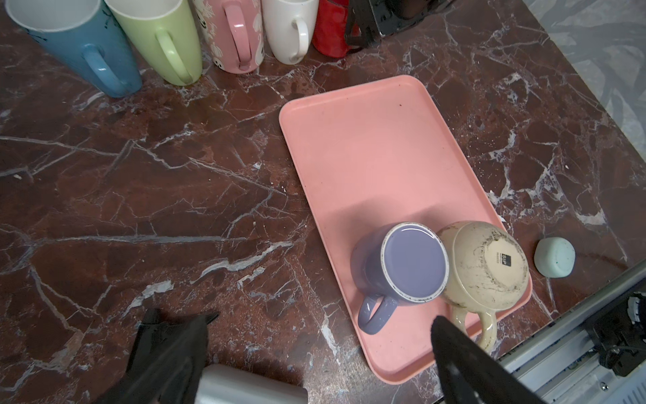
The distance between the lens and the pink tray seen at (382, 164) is 356 mm.
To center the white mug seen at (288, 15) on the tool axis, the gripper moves 40 mm left and 159 mm up.
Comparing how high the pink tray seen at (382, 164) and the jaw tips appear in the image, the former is higher.
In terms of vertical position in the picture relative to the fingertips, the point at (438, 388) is further down.
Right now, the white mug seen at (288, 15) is 354 mm from the gripper tips.
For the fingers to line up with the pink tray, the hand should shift 99 mm right.
